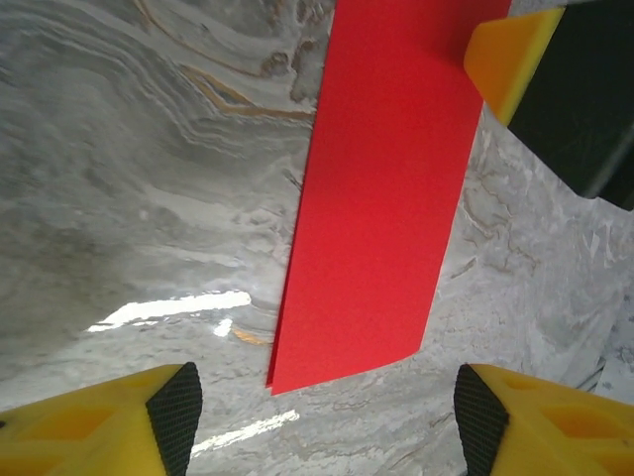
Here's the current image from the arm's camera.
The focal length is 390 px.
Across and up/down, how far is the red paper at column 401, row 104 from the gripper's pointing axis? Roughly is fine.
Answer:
1 inch right; 2 inches up
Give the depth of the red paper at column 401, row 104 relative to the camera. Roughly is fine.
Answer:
6 inches
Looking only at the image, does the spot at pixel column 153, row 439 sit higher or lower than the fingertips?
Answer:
lower
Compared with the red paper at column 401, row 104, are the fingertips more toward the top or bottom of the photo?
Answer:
bottom
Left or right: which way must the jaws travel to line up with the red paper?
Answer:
right
